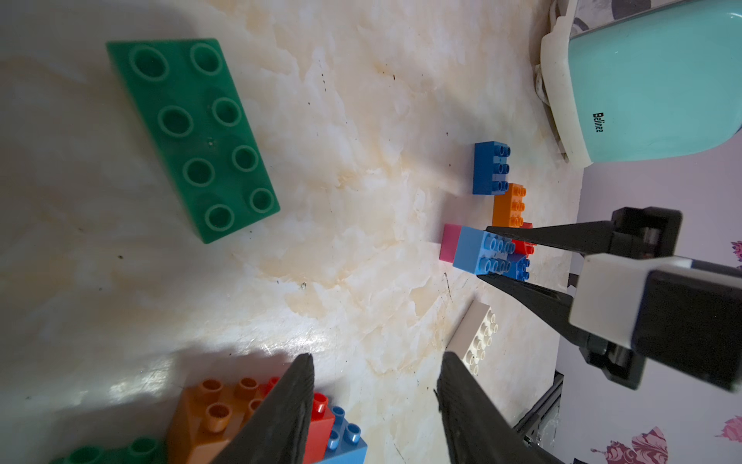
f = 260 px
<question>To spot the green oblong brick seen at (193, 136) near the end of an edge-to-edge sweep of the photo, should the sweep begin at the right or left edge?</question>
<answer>right</answer>
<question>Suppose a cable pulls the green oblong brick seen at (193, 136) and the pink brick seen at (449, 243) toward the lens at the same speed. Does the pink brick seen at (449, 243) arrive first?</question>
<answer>no</answer>
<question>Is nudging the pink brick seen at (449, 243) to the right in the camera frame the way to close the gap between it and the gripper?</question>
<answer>no</answer>
